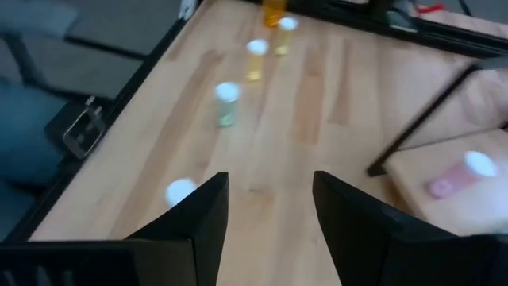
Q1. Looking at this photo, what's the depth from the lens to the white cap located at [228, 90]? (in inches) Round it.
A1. 12

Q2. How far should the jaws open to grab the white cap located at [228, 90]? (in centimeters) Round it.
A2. 3

